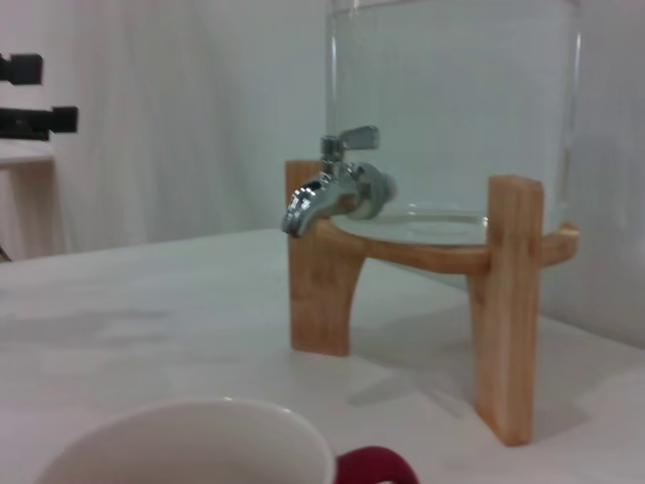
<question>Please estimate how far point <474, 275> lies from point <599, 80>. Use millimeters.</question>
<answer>around 218 mm</answer>
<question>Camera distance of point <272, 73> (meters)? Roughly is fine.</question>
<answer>around 0.88 m</answer>
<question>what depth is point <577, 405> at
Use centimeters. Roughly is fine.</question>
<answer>around 38 cm</answer>
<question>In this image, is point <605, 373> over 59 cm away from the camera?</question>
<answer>nope</answer>
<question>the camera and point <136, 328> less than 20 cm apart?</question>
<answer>nope</answer>
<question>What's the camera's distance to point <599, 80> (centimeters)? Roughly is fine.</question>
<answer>around 47 cm</answer>
